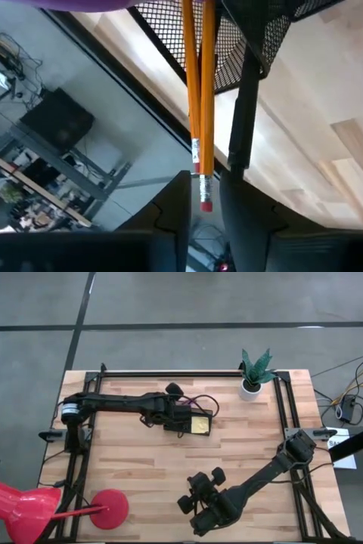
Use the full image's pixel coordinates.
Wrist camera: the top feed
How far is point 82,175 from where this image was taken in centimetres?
288.2

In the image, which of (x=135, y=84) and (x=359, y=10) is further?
(x=135, y=84)

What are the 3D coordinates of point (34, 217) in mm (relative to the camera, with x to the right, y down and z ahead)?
(-1676, 935, 2771)

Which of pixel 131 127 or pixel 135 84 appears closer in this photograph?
pixel 135 84

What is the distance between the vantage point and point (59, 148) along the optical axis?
8.268ft

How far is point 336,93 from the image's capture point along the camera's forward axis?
227 mm

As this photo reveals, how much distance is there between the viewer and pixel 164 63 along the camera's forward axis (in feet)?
1.04

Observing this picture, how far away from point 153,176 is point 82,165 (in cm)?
100.4

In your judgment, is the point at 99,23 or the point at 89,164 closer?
the point at 99,23

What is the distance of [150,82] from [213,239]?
3.41 m

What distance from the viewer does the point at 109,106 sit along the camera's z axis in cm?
244.4

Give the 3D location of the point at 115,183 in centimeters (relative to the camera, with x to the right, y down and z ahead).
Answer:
(-87.3, 63.4, 323.2)

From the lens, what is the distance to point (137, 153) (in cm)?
284.6

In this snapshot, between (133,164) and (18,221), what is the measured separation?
1427 millimetres

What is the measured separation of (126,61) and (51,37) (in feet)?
7.19

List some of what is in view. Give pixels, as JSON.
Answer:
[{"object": "orange pencils", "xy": [201, 98]}]

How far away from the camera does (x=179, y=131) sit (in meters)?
0.39

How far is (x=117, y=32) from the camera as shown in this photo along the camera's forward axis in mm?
324
